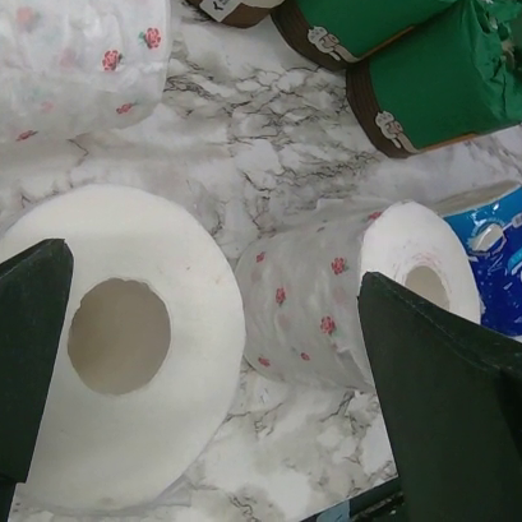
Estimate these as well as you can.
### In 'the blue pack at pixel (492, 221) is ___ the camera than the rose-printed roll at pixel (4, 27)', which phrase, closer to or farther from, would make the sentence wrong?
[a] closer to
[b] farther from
a

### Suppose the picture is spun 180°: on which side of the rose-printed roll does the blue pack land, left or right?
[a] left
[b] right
a

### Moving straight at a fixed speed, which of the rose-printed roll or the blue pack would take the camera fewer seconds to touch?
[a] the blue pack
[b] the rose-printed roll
b

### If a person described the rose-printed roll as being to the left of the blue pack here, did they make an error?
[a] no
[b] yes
a

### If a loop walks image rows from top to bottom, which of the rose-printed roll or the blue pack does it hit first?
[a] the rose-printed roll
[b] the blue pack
a

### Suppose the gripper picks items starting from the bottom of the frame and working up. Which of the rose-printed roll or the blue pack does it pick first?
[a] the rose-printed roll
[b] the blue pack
b

